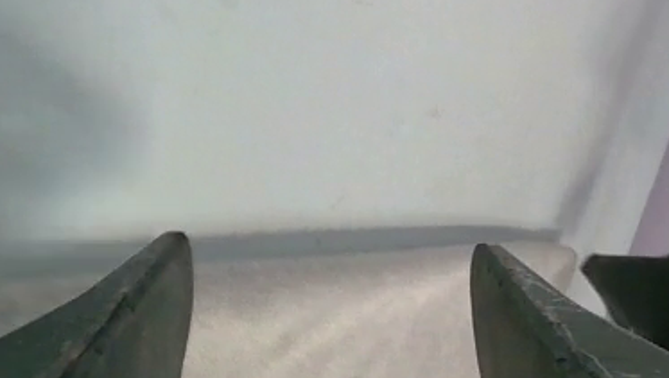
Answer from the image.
Prompt: What's the spatial distance between the spot at pixel [128, 271] and the spot at pixel [639, 67] (metres)? Leave out the unit.
Response: 0.481

Prompt: Would the spot at pixel [495, 226] be more than 0.24 m from the camera in this shot? True or false?
Response: true

Prompt: Tell me which of the spot at pixel [128, 271] and the spot at pixel [513, 231] is more distant from the lens.
Response: spot at pixel [513, 231]

Prompt: Give me the range from the camera to the spot at pixel [626, 267]. (in metres) Leave out the unit.
Response: 0.469

Prompt: Depth to the spot at pixel [203, 76], please. (in metres) Leave out the unit.
Response: 0.166

Prompt: Depth of the spot at pixel [639, 67] from the viewer (metres)? Leave out the unit.
Response: 0.526

Prompt: How far away from the viewer does the spot at pixel [528, 0] sit (metres)? Leave out the unit.
Response: 0.313

